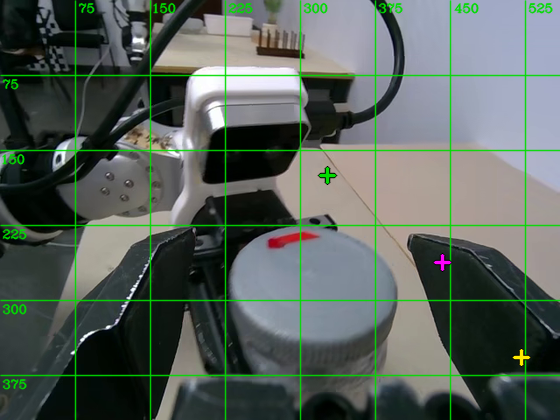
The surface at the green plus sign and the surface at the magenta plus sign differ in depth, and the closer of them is the surface at the magenta plus sign.
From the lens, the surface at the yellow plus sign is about 6 centimeters away.
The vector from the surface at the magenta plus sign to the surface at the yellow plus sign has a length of 3 centimeters.
